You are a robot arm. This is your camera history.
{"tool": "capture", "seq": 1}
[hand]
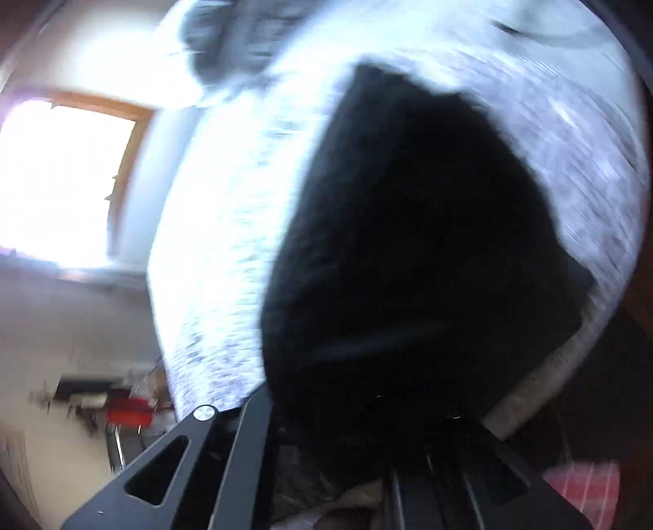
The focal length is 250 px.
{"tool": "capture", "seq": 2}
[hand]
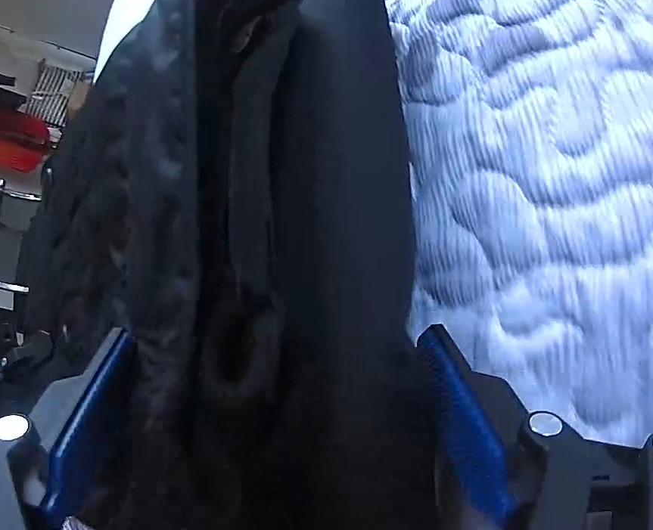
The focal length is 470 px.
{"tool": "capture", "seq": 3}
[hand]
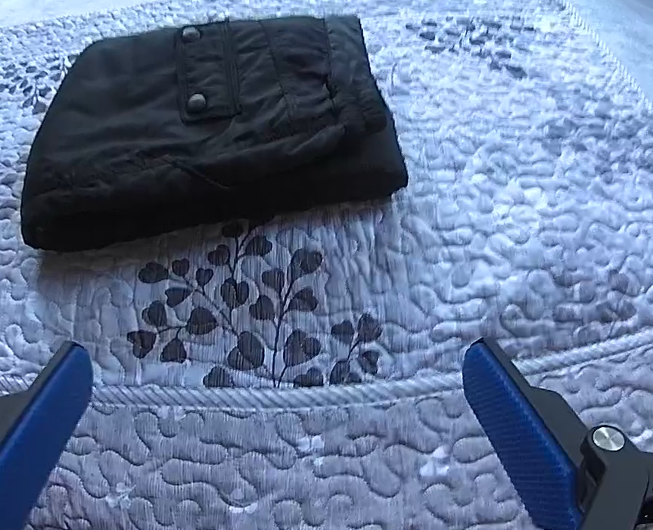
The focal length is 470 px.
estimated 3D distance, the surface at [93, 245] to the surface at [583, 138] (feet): 1.6
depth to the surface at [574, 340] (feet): 1.1
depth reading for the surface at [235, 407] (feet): 1.0
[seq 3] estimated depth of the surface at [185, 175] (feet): 1.1
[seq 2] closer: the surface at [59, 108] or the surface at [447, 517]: surface at [447, 517]
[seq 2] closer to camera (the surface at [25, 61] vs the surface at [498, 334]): surface at [498, 334]
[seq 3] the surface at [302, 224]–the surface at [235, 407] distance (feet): 0.5
